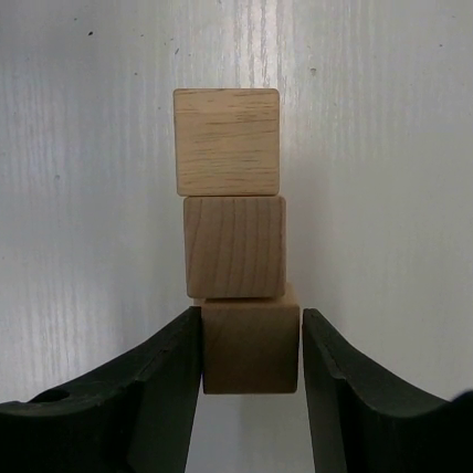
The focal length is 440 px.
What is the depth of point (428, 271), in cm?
17.7
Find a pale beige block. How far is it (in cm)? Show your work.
Pixel: (227, 127)
Endpoints: (226, 88), (226, 195)
Span in the image = 195 − 88 = 107 px
Physical span ≈ 2.9 cm
Distance from the camera = focal length × physical span / span in the image = 440 × 2.9 / 107 = 11.9 cm
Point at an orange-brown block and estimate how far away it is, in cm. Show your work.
Pixel: (251, 336)
Endpoints: (203, 341), (298, 338)
Span in the image = √((298 − 203)² + (341 − 338)²) = 95 px
Physical span ≈ 2.9 cm
Distance from the camera = focal length × physical span / span in the image = 440 × 2.9 / 95 = 13.4 cm
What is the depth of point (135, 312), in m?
0.175
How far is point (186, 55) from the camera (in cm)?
15.7
